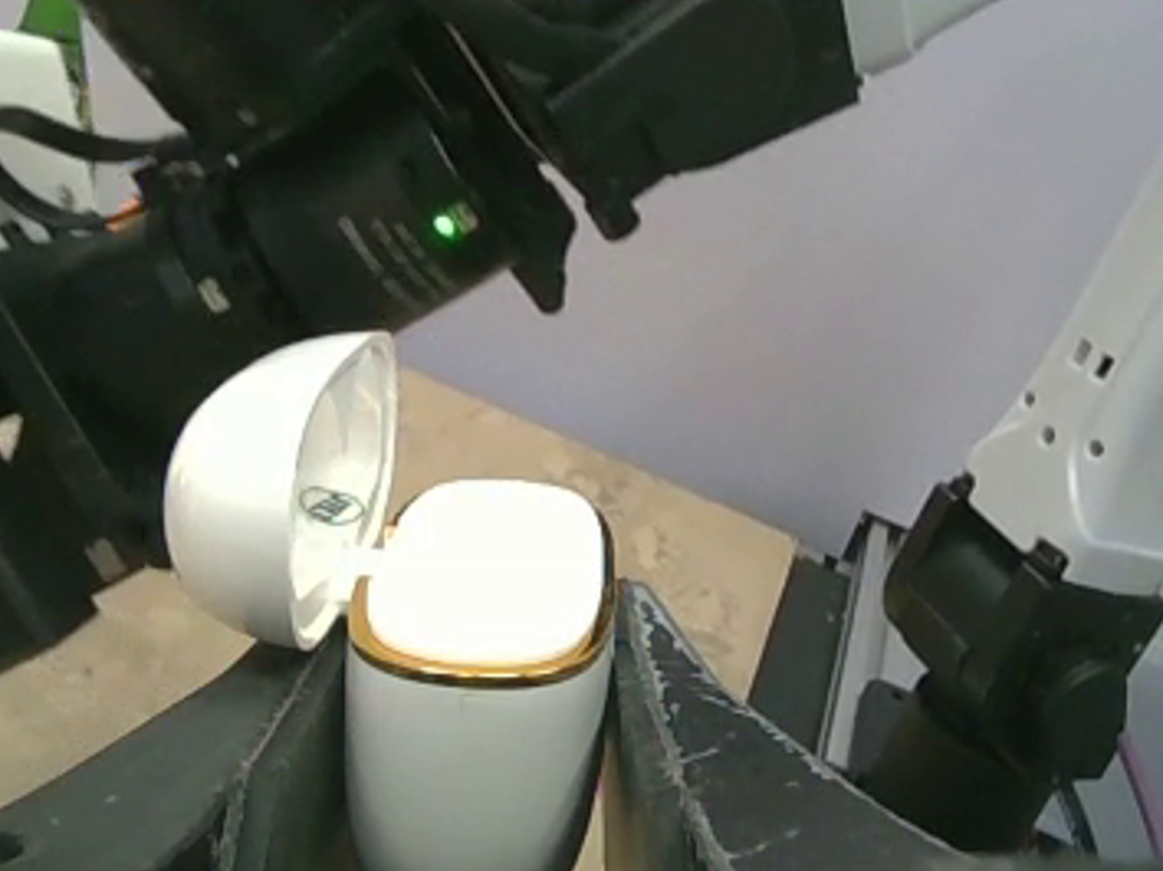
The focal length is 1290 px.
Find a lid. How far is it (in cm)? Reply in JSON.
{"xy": [280, 471], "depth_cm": 11.0}
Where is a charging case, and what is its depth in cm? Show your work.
Pixel: (478, 603)
Endpoints: (270, 357), (578, 850)
Apparent span = sqrt((578 - 270)^2 + (850 - 357)^2) = 581 px
True span ≈ 5.4 cm
Distance = focal length * true span / apparent span = 1290 * 5.4 / 581 = 12.0 cm
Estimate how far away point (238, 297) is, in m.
0.283
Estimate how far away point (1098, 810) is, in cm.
58.0
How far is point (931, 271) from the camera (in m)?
0.720
